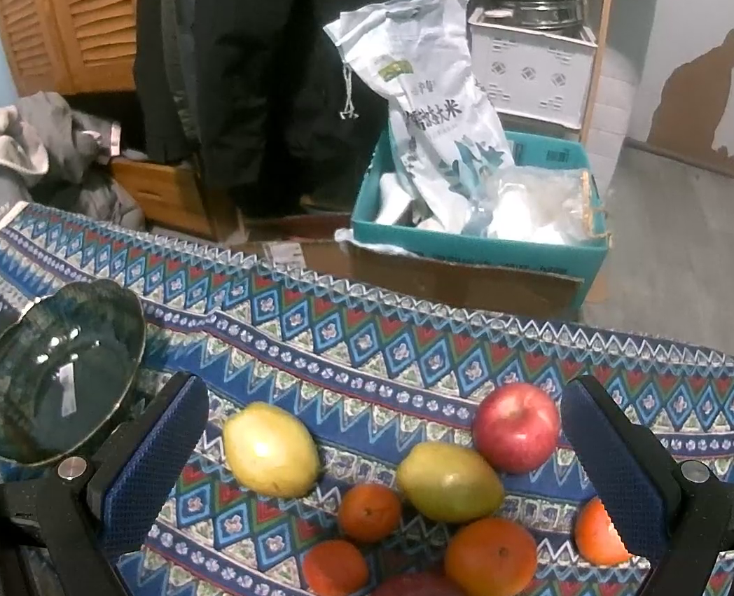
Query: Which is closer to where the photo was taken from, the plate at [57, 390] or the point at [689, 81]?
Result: The plate at [57, 390].
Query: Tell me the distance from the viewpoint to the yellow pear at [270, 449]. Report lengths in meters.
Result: Roughly 0.295m.
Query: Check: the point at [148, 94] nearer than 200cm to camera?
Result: Yes.
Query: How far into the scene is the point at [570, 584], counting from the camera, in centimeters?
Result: Roughly 26.1cm.
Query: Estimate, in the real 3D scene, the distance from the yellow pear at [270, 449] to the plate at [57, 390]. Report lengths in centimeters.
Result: Roughly 29.8cm.
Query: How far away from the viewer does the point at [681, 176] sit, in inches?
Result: Roughly 48.4in.
